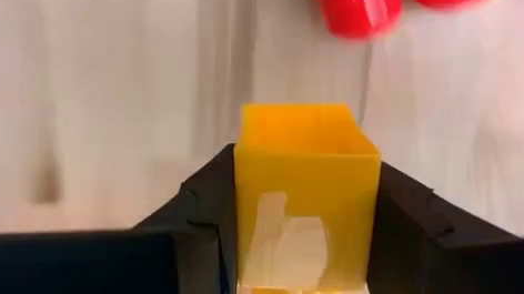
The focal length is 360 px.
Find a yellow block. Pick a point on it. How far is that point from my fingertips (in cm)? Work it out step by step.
Where the fingertips would meet: pixel (300, 158), depth ≈ 10.9 cm
Yellow block: pixel (306, 158), depth ≈ 7.3 cm
Ahead = object depth - fingertip depth = 7.3 - 10.9 = -3.6 cm
Right of the fingertips ≈ -0.2 cm
Down from the fingertips ≈ -0.6 cm
Total distance = √(ahead² + right² + down²) = √((-3.6)² + (-0.2)² + (-0.6)²) = 3.7 cm
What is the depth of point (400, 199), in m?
0.07
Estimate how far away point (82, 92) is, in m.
0.16
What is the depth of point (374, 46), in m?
0.14
